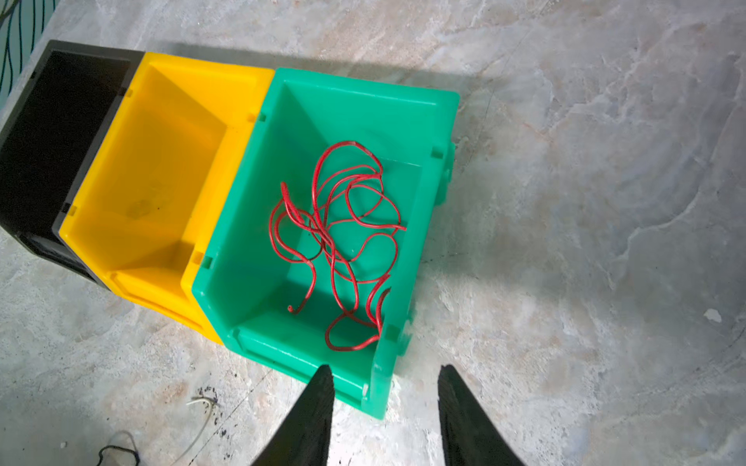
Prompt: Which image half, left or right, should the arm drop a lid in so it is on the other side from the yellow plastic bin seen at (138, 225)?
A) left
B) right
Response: B)

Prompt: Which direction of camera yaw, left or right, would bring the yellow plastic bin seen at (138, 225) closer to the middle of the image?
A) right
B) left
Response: B)

